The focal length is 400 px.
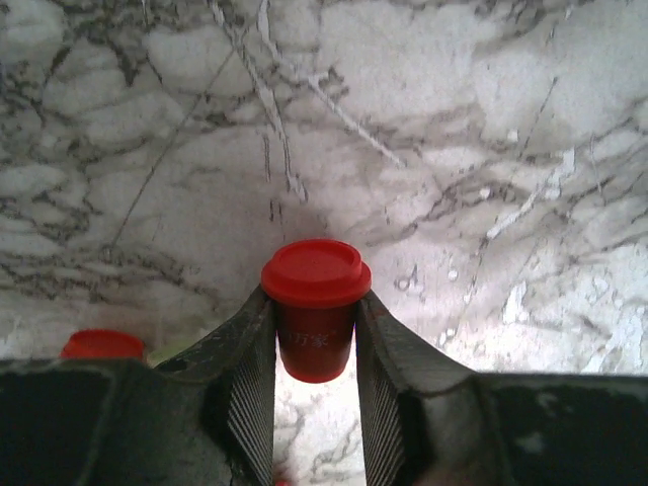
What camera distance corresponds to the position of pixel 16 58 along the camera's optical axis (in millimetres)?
127

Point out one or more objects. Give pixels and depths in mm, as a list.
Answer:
- red capsule [316, 273]: 126 mm

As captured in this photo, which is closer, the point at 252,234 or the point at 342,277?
the point at 342,277

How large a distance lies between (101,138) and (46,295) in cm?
6.1

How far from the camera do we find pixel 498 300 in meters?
0.164

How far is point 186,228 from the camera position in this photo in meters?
0.144

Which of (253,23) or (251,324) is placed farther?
(253,23)

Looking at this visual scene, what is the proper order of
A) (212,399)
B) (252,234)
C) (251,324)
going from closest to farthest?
(212,399), (251,324), (252,234)

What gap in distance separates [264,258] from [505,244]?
0.096 m

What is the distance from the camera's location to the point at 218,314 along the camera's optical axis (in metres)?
0.152

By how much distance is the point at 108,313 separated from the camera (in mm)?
147

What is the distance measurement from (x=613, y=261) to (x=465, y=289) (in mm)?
66

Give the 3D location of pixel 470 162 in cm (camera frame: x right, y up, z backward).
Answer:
(5.6, 3.1, -15.1)

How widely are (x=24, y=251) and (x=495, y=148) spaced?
0.580 ft

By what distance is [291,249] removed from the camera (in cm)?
14.0

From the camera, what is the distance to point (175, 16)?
0.130m

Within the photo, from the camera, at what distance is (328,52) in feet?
0.450

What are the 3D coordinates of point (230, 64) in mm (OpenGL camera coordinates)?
(-32, 61, -134)
